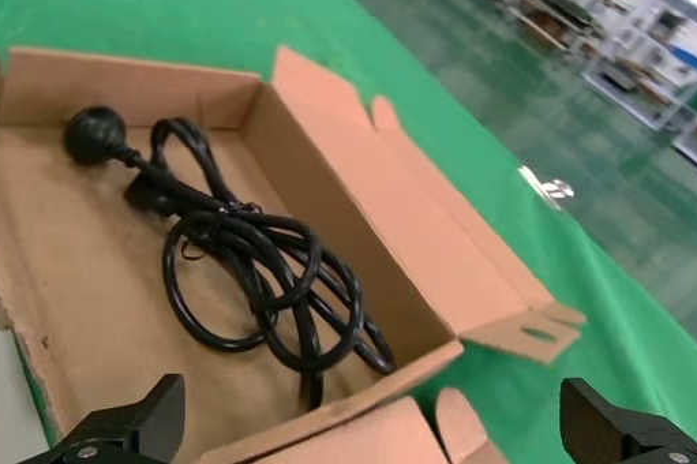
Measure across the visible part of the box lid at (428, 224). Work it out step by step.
Actual span ≈ 30.9 cm
Edge pixels: (277, 57), (551, 360)
Span in the image = √((551 - 277)² + (360 - 57)²) = 409 px
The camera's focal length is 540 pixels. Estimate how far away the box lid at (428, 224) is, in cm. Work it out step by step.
Depth = focal length × actual span / span in the image = 540 × 30.9 / 409 = 40.8 cm
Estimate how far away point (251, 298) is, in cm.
26.4
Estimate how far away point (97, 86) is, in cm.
33.8
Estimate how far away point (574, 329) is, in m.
0.418
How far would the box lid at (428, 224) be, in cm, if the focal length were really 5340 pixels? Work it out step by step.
Depth = focal length × actual span / span in the image = 5340 × 30.9 / 409 = 403.4 cm
